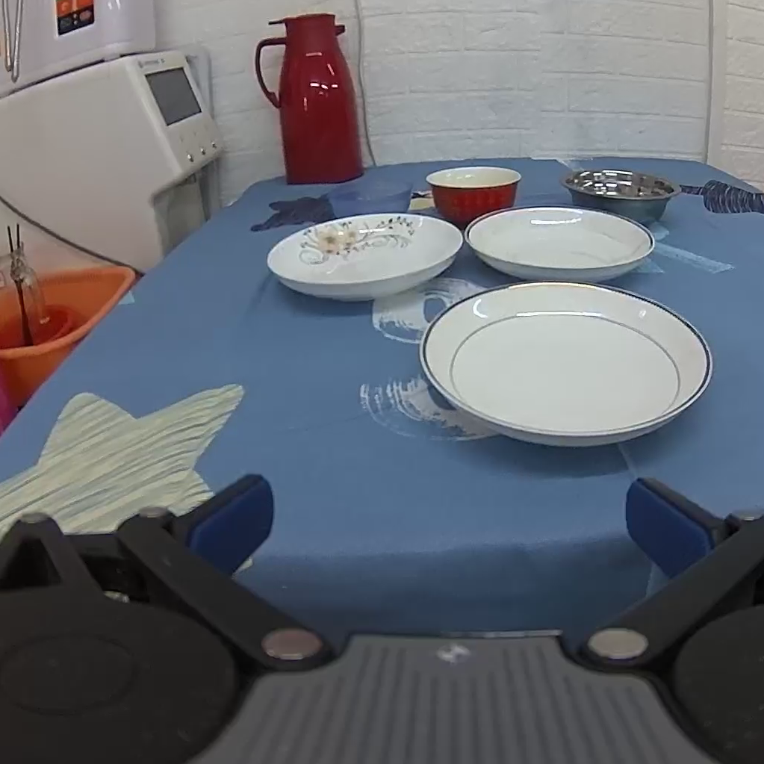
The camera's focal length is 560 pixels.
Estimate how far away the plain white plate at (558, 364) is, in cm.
33.9
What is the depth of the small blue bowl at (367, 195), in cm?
84.3
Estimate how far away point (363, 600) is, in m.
0.242
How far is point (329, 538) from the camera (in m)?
0.249
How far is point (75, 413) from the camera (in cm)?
33.6
